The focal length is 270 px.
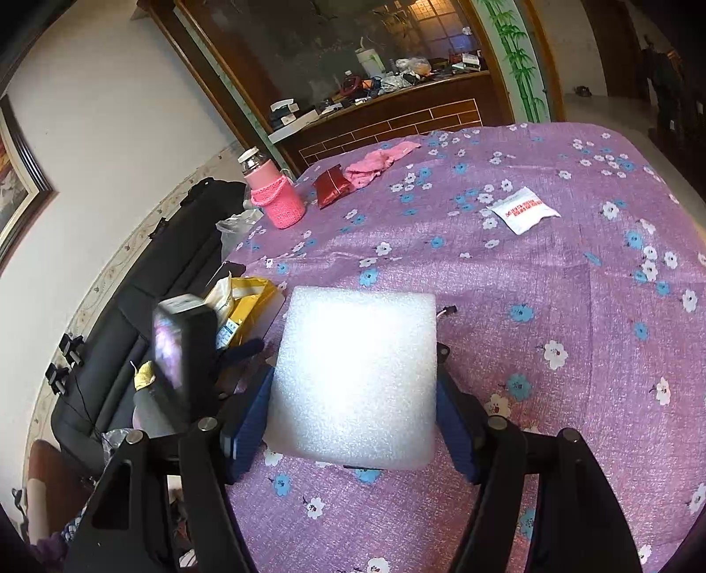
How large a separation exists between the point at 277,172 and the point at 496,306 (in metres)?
0.47

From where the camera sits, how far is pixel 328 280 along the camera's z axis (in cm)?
35.9

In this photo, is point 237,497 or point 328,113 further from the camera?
point 328,113

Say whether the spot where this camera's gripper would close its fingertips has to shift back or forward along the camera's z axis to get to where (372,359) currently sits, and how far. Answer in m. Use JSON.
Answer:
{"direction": "back", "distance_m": 0.021}

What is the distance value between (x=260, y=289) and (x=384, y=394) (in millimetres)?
329

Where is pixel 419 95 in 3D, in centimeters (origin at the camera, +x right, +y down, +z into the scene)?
(27.8, -82.9, 86.8)

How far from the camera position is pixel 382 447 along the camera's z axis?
0.09 metres

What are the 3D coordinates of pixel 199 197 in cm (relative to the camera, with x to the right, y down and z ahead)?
(-86.8, -56.2, 128.7)

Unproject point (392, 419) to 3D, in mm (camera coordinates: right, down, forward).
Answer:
(15, 48, 97)

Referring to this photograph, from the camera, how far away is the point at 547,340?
182 millimetres

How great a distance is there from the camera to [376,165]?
0.52 m

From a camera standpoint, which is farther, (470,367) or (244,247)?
(244,247)

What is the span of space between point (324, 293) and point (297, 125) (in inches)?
56.99

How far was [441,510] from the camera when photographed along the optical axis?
13.9 centimetres

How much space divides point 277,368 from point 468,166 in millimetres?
426

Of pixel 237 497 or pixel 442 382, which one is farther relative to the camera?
pixel 237 497

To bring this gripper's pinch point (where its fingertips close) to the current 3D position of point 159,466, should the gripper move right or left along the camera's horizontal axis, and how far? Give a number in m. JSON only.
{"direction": "left", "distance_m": 0.063}

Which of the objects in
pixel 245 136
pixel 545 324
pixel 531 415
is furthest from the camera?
pixel 245 136

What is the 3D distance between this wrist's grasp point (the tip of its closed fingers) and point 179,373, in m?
0.11

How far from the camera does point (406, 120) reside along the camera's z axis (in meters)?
0.98

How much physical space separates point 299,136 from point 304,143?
0.05 metres

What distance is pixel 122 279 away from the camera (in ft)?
3.51

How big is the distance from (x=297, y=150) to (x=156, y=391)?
1.49m

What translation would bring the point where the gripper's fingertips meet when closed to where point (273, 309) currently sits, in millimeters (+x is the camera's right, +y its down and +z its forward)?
(-111, -18, 239)

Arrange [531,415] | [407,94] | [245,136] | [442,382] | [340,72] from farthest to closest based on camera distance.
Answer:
[245,136] > [340,72] > [407,94] > [531,415] > [442,382]

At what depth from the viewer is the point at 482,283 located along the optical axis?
0.25 metres

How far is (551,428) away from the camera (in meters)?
0.14
